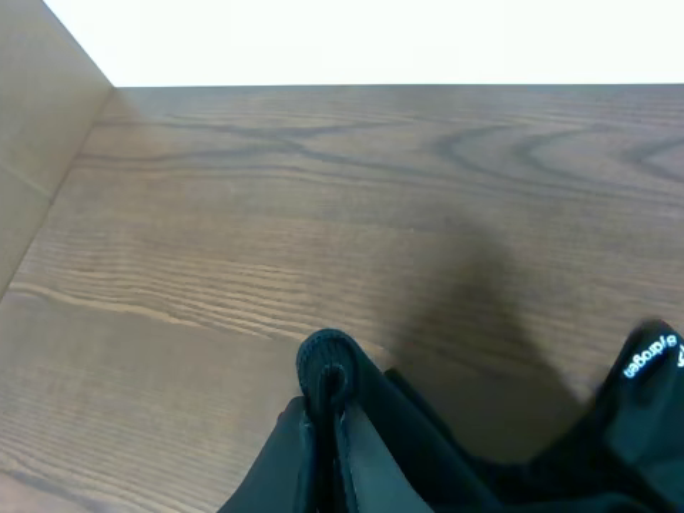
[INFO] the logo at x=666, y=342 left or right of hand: right
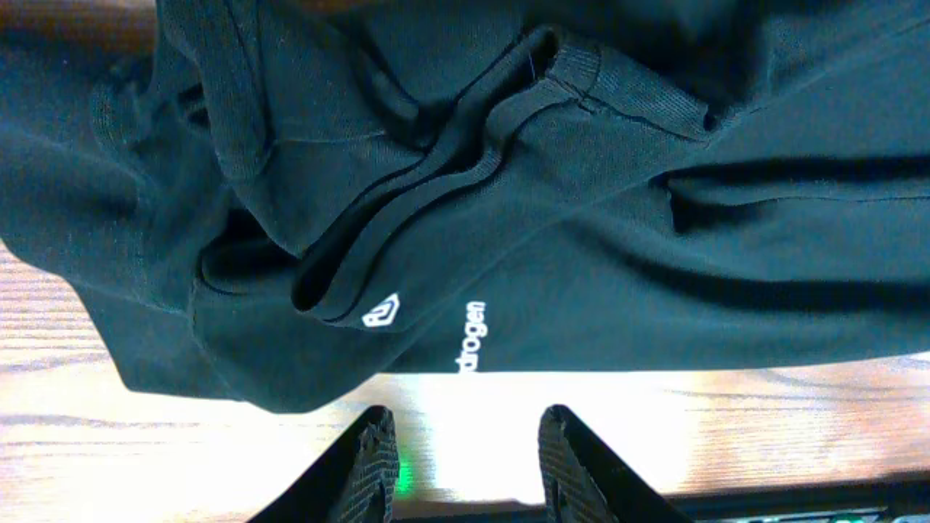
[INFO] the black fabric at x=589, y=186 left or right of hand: right
